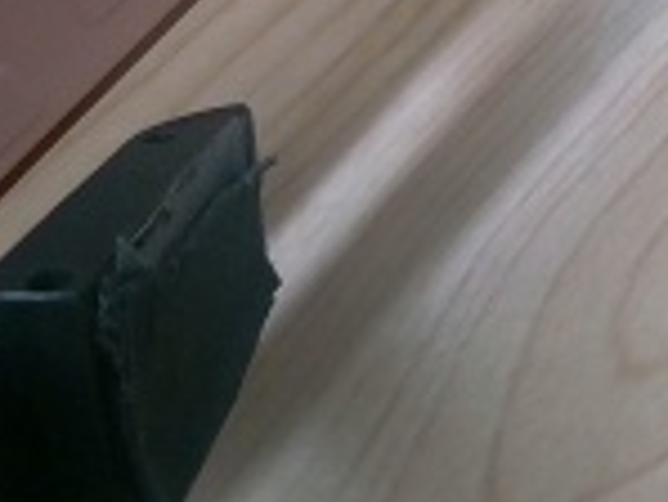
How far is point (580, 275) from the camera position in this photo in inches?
4.57

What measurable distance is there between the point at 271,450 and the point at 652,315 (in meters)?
0.05

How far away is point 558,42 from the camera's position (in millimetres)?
126

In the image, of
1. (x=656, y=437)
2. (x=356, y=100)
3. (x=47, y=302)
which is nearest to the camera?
(x=47, y=302)

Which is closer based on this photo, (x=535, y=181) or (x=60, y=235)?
(x=60, y=235)

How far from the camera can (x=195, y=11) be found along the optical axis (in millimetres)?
143

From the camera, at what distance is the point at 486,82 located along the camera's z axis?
127mm

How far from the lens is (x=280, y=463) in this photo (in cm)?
12.0

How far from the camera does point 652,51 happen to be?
122 mm

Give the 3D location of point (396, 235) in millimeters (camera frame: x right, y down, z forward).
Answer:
(8, -2, 124)

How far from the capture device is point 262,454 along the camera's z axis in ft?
0.40

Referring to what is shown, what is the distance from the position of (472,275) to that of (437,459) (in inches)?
0.88

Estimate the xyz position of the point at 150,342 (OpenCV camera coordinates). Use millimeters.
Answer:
(-13, 7, 77)

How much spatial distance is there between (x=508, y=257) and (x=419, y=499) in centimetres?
3.0

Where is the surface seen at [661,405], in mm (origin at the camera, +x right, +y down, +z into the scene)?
(38, 18, 109)

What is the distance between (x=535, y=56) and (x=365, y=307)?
4.0 cm

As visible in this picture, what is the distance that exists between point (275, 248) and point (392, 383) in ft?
0.08

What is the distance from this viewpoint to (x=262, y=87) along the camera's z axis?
136 mm

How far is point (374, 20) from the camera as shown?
0.442 feet

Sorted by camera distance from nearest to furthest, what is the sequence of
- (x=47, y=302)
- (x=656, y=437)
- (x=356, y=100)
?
(x=47, y=302) → (x=656, y=437) → (x=356, y=100)

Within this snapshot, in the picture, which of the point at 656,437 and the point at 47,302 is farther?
the point at 656,437

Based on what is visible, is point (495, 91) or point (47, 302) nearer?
point (47, 302)

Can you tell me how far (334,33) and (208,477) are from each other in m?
0.06
